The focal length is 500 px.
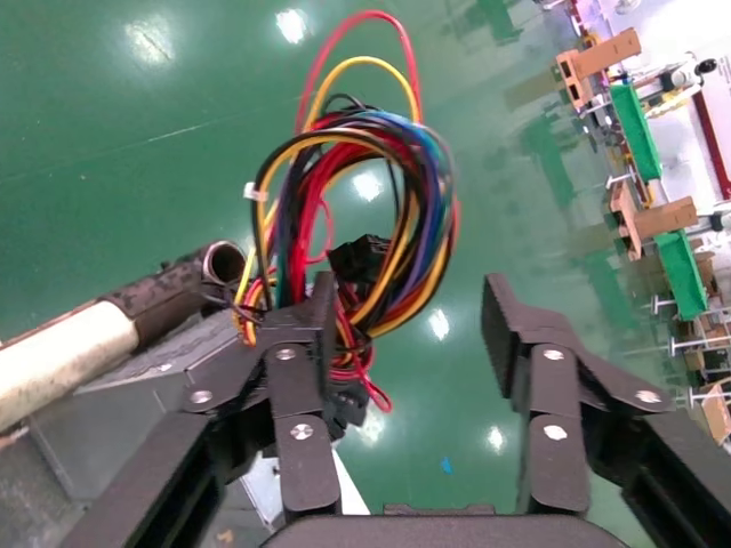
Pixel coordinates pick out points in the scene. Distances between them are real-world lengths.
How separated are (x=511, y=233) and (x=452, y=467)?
1.65 metres

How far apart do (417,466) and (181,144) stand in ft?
4.33

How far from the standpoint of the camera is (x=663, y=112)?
210.22 inches

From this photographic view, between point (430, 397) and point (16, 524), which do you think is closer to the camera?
point (16, 524)

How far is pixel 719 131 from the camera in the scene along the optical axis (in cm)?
570.9

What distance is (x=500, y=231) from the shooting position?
9.863ft

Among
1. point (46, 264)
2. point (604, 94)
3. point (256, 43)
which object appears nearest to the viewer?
point (46, 264)

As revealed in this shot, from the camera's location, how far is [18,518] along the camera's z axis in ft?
0.76

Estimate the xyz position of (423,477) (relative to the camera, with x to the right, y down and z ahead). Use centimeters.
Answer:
(21.0, 74.1, 179.1)

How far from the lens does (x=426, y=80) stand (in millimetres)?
2699

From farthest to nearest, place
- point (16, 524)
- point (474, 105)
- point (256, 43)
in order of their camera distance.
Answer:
point (474, 105) > point (256, 43) > point (16, 524)

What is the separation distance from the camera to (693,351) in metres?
6.43

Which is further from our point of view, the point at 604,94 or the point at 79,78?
the point at 604,94

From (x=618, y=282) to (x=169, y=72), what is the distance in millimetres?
5053

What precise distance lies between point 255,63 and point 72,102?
0.67 metres

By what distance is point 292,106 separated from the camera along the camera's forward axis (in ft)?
5.72

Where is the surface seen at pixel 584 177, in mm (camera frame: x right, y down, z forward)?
(2260, -996, 5088)

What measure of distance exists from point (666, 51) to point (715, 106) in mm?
859

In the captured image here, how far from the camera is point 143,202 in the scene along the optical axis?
120.6cm

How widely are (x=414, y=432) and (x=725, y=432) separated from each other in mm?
6437

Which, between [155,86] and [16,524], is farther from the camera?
[155,86]

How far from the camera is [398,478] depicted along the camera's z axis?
168.6 centimetres

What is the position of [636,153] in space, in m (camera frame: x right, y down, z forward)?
(2.838, -1.260, 5.126)
